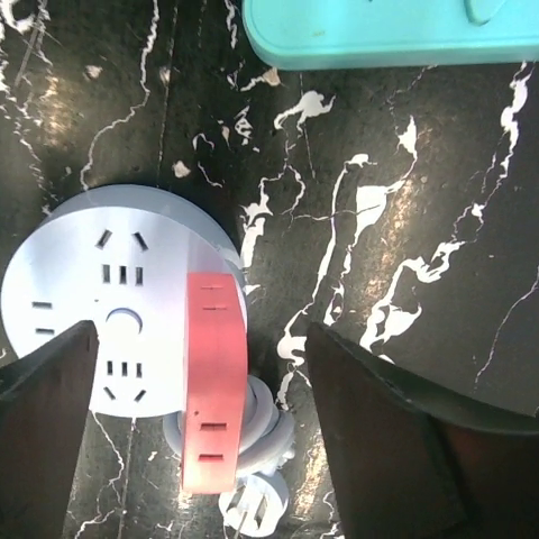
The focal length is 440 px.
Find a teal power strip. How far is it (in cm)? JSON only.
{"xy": [404, 27], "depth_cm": 12.3}
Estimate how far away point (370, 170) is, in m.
0.18
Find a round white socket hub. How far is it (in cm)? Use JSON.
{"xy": [73, 292], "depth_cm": 17.3}
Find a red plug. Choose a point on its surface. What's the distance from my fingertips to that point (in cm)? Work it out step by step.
Where the fingertips would meet: at (201, 331), depth ≈ 14.9 cm
Red plug: at (212, 383), depth ≈ 11.9 cm
Forward = object depth - fingertip depth = 11.9 - 14.9 = -3.0 cm
Right of the fingertips ≈ 0.3 cm
Down from the fingertips ≈ 1.0 cm
Total distance = √(forward² + right² + down²) = √((-3.0)² + 0.3² + 1.0²) = 3.2 cm
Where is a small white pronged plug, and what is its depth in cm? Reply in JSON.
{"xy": [253, 511], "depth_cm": 23.0}
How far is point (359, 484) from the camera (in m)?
0.10
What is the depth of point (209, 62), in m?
0.16
